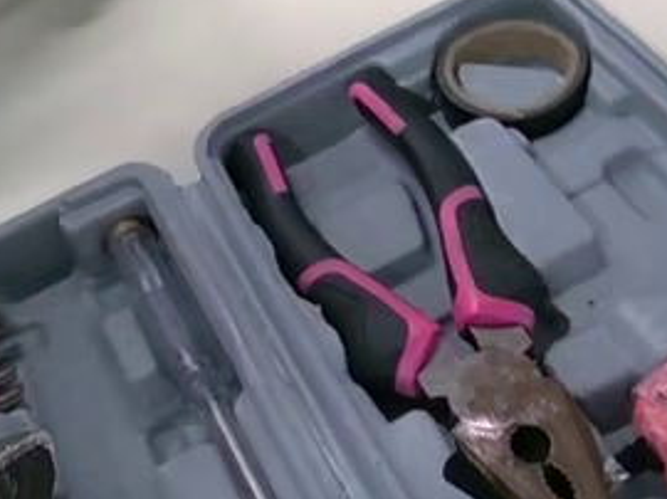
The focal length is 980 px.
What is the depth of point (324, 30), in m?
0.317
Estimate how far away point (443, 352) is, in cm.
22.5
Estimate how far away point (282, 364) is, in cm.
23.4
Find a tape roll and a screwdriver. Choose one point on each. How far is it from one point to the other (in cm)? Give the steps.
Tape roll: at (497, 43), depth ≈ 27.9 cm
Screwdriver: at (134, 245), depth ≈ 27.0 cm
Gap in the image plane ≈ 11.9 cm
Depth gap = 27.9 - 27.0 = 0.9 cm
Distance = √(gap in the image plane² + depth gap²) = √(11.9² + 0.9²) = 11.9 cm
